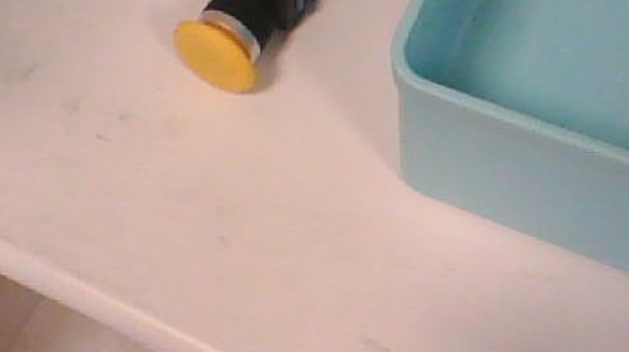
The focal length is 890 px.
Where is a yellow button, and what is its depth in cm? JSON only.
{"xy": [208, 47], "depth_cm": 36.3}
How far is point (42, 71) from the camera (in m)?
0.391
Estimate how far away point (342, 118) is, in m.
0.382
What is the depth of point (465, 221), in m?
0.367
